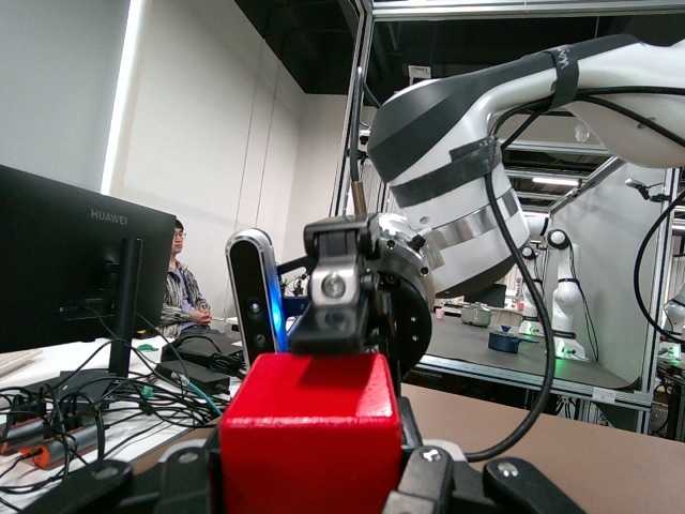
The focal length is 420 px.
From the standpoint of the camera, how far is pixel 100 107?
286.4cm

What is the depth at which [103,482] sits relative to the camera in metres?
0.102

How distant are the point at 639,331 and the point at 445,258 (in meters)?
1.945

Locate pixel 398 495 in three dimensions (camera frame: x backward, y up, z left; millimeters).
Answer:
(-91, -51, -12)

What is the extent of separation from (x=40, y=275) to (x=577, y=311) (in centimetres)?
248.0

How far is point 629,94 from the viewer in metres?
0.359

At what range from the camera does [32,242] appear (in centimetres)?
75.1

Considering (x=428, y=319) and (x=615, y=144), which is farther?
(x=615, y=144)

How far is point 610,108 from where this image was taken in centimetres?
36.3

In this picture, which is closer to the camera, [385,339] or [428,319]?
[385,339]

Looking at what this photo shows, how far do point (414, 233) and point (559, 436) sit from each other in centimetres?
91.0

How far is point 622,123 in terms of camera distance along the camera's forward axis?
1.234 feet

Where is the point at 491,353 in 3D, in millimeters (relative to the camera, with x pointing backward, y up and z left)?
(-2138, -477, -754)

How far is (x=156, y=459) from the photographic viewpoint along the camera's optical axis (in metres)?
0.640

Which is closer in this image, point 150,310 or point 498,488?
point 498,488

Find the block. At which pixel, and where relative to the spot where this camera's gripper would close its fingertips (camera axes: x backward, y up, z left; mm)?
[311, 435], offset (60, 18, -2)

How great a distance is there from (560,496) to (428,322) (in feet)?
0.523

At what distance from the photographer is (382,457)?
105mm
